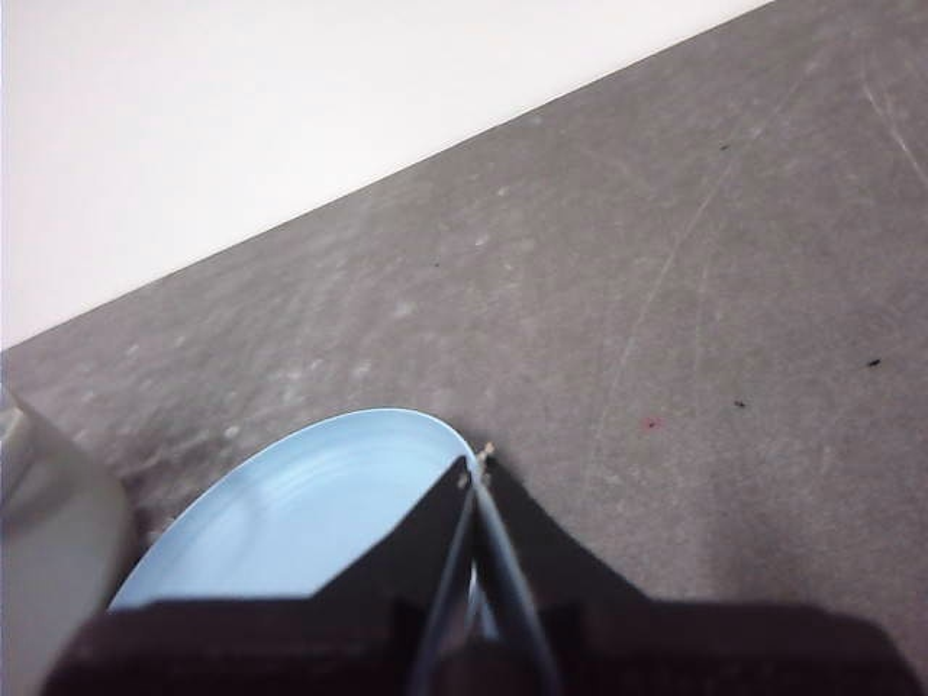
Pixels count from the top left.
- Which direction, left or right, aligns the end effector with the plate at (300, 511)?
- Confirmed: left.
- What is the remaining forward travel for the fingers to reach the plate? Round it.
- About 18 cm along the axis.
- Tell me the up/down offset of the plate relative to the end effector's line of sight in the wrist image. Round it.
- Go 13 cm down.
